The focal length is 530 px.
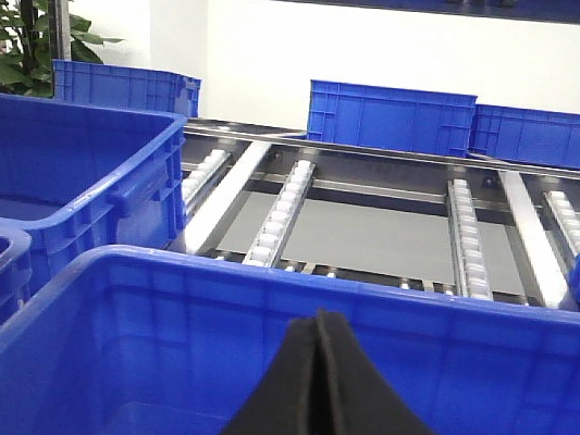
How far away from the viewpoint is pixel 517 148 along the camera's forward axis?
168.3cm

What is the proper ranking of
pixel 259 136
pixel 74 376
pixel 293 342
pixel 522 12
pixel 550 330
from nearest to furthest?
pixel 293 342 → pixel 550 330 → pixel 74 376 → pixel 259 136 → pixel 522 12

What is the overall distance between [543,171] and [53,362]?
93.2cm

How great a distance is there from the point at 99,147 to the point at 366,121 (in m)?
0.816

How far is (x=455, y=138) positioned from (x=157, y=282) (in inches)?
44.28

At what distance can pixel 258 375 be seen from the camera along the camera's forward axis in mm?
453

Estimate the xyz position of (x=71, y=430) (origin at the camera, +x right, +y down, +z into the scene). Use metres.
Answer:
(-0.166, 0.161, 0.418)

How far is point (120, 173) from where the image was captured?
0.559 meters

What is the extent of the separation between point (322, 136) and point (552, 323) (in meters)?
1.114

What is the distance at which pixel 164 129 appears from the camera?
0.672 metres

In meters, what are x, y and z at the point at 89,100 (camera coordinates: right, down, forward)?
(-0.690, -0.404, 1.879)

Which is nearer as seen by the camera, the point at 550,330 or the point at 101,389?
the point at 550,330

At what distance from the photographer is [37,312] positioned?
0.360 metres

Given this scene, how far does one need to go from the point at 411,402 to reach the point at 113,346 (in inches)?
9.85

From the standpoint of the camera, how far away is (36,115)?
76.4cm

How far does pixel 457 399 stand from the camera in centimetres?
42.1

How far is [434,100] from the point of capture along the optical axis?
4.482ft

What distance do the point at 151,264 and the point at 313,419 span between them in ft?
1.155

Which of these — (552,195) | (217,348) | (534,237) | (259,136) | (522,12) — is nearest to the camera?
(217,348)

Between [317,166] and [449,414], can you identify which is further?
[317,166]

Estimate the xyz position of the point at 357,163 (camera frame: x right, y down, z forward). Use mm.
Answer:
(136, -108, 1069)

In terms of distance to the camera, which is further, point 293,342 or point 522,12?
point 522,12

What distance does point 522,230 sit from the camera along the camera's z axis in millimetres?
811
